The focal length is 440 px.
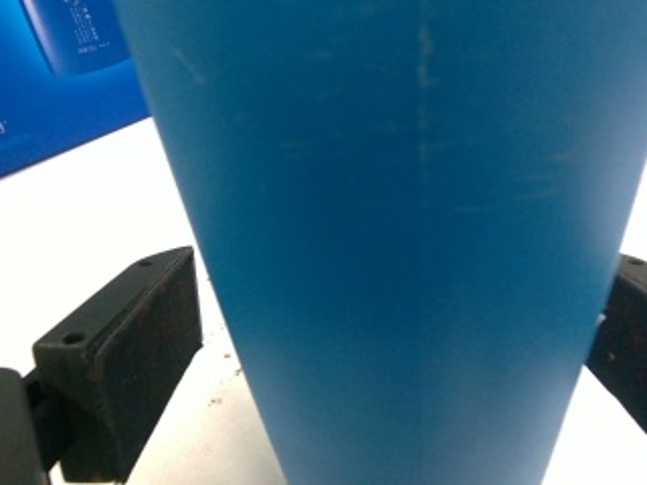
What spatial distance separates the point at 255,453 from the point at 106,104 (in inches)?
11.66

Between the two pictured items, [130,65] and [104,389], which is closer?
[104,389]

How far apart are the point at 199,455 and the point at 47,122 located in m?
0.275

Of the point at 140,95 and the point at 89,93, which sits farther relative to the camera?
the point at 140,95

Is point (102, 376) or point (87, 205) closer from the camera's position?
point (102, 376)

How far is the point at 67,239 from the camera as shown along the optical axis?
0.784ft

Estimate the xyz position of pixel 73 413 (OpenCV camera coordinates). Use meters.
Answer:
(-0.035, 0.024, 0.063)

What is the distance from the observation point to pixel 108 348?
0.064m

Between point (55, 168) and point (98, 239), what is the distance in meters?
0.109

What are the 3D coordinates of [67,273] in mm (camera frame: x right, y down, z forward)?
(-123, 15, 217)

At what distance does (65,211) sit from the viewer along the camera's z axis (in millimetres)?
263

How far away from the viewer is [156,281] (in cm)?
7.9

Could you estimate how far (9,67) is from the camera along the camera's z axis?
0.935 feet

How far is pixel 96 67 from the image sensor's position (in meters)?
0.319

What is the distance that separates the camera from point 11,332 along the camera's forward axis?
0.190m

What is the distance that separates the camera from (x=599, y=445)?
0.405 ft

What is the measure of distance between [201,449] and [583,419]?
118 mm
